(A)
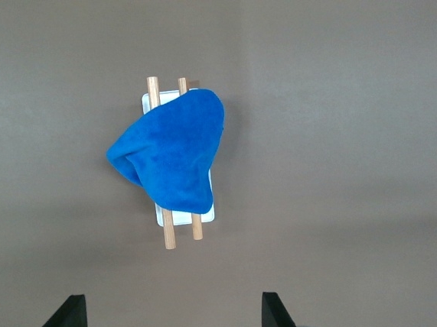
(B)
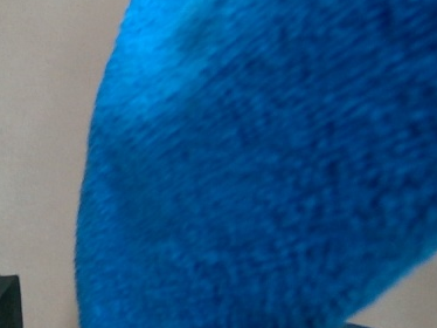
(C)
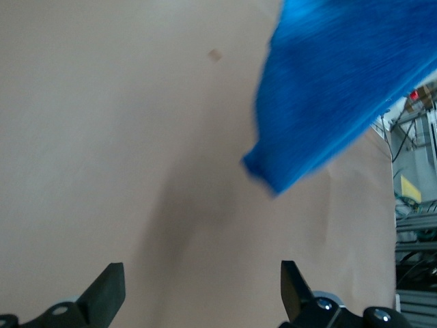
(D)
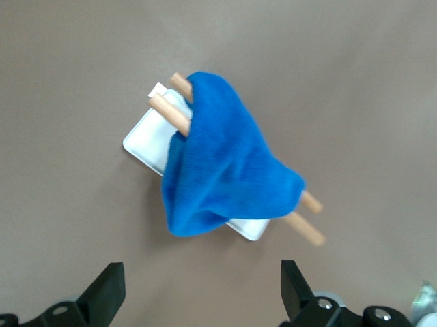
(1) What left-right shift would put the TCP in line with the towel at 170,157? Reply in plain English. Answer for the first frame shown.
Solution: 2.2 cm to the left.
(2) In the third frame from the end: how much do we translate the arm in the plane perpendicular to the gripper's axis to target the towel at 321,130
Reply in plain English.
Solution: Jog 4.7 cm to the right and 6.1 cm up.
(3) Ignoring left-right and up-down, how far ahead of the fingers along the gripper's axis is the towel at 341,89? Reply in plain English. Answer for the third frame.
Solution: 6.1 cm or so.
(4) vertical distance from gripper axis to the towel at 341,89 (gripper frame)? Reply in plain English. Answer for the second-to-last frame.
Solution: The towel at 341,89 is 12.0 cm up.
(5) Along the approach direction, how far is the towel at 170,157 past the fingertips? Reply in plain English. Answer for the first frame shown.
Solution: About 24.1 cm, forward only.
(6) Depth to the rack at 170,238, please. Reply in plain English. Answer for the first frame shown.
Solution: About 42.6 cm.
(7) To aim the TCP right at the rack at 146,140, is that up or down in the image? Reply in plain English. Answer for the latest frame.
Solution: Shift up, then it points at the rack at 146,140.
